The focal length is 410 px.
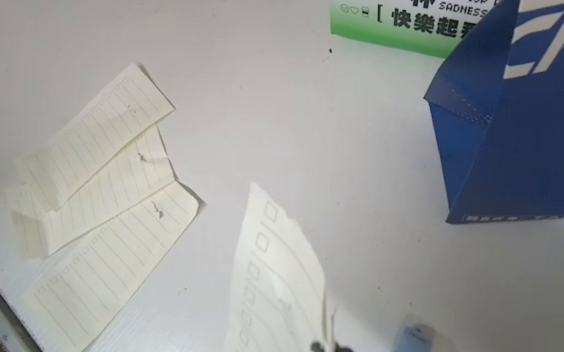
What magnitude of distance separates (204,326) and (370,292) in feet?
0.42

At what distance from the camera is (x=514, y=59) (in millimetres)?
167

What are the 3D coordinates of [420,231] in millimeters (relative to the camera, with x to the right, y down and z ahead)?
(110, 39, 316)

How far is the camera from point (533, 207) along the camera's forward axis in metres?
0.27

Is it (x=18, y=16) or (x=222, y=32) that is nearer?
(x=222, y=32)

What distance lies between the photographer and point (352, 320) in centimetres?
30.6

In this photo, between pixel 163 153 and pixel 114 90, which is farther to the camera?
pixel 114 90

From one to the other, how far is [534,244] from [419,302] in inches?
3.74

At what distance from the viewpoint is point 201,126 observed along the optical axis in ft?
1.29

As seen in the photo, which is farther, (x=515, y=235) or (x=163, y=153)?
(x=163, y=153)

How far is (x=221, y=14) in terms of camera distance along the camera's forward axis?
1.446ft

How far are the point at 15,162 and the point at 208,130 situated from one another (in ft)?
0.64

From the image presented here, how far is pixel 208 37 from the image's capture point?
1.421 ft

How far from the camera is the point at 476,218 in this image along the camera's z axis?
29.4 centimetres

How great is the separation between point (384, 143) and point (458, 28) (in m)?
0.11

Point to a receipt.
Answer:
(273, 294)

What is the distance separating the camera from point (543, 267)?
11.32 inches

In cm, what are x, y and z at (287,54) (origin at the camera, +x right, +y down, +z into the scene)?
(0.7, -11.4, 40.3)
